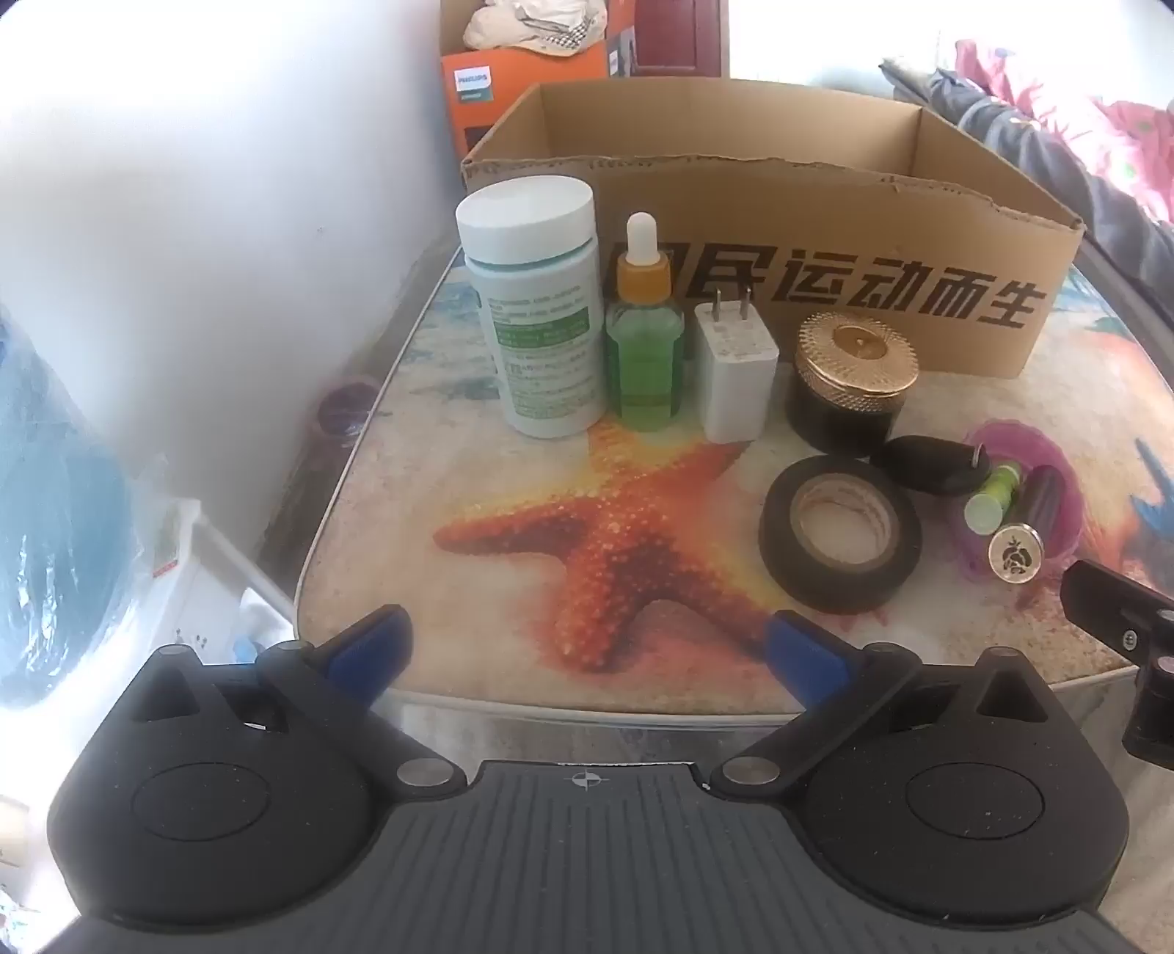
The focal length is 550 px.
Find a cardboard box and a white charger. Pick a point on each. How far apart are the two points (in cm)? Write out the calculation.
Cardboard box: at (821, 197), depth ≈ 19.1 cm
White charger: at (735, 346), depth ≈ 20.8 cm
Gap in the image plane ≈ 7.5 cm
Depth gap = 20.8 - 19.1 = 1.7 cm
Straight-line distance = √(gap in the image plane² + depth gap²) = √(7.5² + 1.7²) = 7.7 cm
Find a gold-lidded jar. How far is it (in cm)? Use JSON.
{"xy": [853, 376], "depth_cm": 19.9}
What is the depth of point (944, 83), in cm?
66.6
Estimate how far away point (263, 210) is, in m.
0.704
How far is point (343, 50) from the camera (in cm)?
77.2
